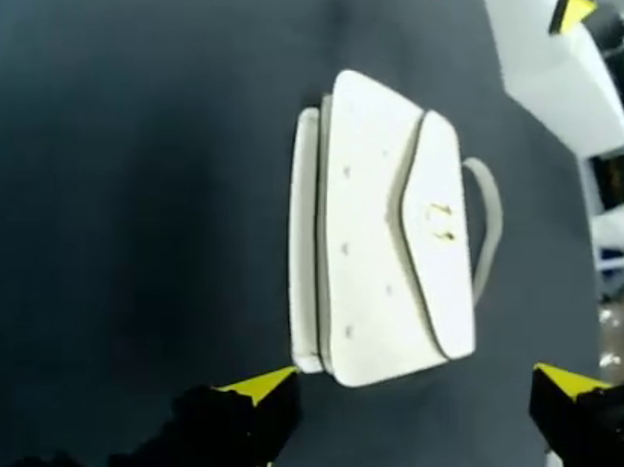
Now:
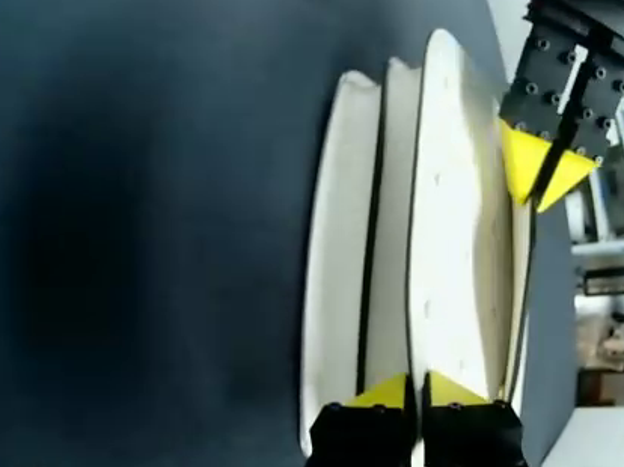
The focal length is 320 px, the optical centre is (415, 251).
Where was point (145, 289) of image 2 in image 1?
[197, 230]
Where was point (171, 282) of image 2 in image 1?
[212, 227]
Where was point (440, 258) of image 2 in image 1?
[360, 212]
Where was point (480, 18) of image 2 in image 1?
[475, 42]
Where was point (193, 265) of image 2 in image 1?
[225, 220]
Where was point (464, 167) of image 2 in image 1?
[389, 159]
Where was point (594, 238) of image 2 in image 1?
out of view
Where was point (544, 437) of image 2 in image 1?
hidden
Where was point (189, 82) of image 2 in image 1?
[224, 123]
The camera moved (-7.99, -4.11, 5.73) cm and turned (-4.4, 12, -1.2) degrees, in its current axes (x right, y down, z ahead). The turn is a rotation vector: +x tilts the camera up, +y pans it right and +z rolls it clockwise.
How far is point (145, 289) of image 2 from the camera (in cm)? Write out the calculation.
In image 1: (197, 230)
Lens distortion: too large to triangulate
Depth ≈ 7.6 cm
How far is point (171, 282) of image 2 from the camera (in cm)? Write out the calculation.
In image 1: (212, 227)
Lens distortion: too large to triangulate
Depth ≈ 8.4 cm
